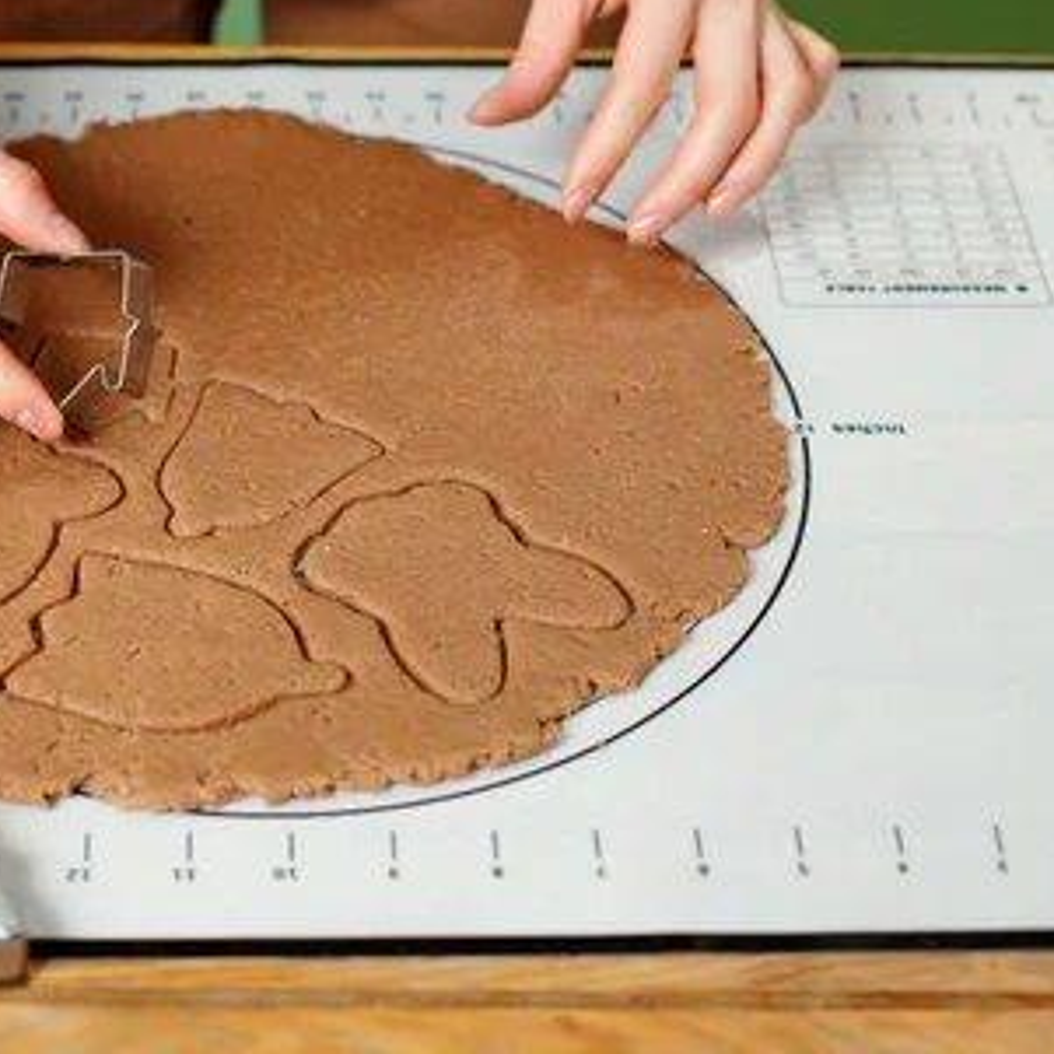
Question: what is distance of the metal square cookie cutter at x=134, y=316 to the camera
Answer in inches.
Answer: about 37.4 inches

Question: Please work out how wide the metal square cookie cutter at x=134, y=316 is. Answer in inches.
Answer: about 1.9 inches

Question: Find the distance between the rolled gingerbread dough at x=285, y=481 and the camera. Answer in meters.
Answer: about 0.911 meters

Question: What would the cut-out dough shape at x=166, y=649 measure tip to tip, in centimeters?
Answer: about 8.7 centimeters

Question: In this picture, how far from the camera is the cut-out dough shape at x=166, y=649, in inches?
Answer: about 33.9 inches

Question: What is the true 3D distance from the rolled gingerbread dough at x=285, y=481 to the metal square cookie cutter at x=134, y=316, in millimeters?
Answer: about 74 millimeters

